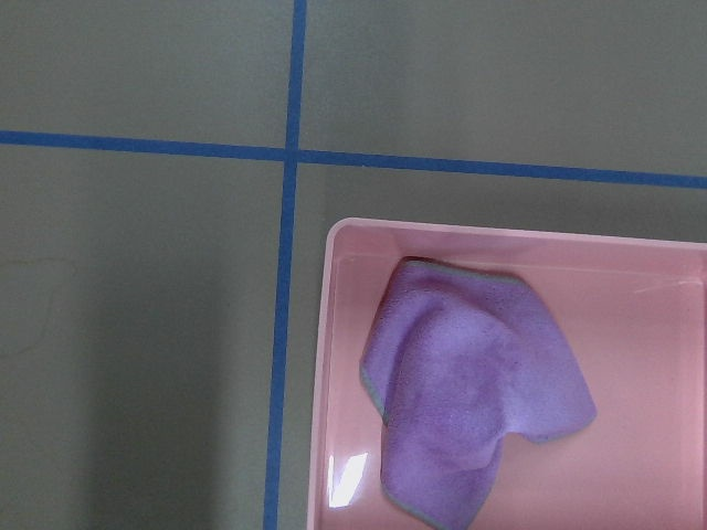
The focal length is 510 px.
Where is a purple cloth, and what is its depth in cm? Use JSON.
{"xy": [467, 364], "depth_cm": 35.0}
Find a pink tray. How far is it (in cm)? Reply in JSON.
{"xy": [624, 298], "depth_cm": 40.1}
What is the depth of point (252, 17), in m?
0.400
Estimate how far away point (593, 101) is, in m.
0.418
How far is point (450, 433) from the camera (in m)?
0.342
